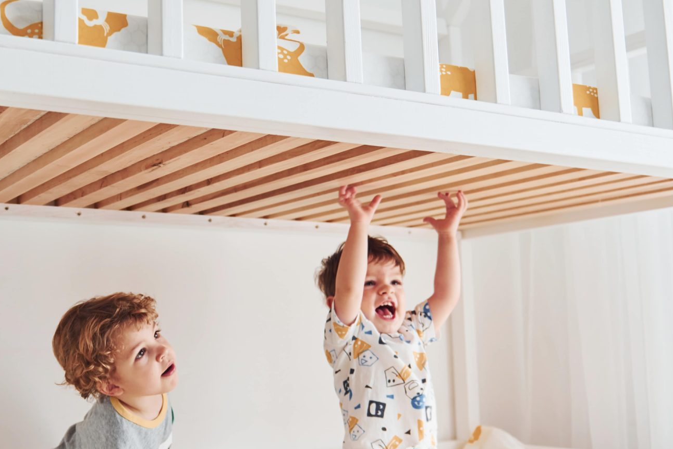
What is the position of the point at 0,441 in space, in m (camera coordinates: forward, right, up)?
(1.85, -0.73, -0.48)

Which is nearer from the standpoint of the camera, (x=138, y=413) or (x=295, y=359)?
(x=138, y=413)

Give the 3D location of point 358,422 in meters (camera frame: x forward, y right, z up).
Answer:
(1.75, 0.04, -0.39)

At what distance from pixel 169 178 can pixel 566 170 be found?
27.8 inches

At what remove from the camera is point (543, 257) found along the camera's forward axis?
102 inches

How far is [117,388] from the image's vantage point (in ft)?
4.98

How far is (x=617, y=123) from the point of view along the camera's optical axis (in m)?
1.46

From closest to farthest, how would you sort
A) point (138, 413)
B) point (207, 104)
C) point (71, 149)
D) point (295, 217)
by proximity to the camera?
point (207, 104) → point (71, 149) → point (138, 413) → point (295, 217)

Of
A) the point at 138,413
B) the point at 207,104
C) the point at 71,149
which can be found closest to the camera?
the point at 207,104

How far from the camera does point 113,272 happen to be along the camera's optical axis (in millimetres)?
2065

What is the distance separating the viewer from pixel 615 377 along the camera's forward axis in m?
2.39

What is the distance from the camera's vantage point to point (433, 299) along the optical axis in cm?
195

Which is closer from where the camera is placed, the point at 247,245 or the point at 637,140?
the point at 637,140

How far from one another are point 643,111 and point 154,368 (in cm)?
93

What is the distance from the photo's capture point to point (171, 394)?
2.14 meters

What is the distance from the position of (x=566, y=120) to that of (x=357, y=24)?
38 cm

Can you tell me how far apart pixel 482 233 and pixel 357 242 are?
3.14 feet

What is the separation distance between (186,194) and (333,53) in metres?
0.74

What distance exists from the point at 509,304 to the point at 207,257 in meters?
0.98

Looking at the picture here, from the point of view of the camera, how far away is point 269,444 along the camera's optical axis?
2263 mm

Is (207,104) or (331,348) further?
(331,348)

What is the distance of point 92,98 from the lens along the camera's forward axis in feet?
3.17

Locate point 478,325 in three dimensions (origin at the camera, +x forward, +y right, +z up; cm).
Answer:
(283, 43, -32)
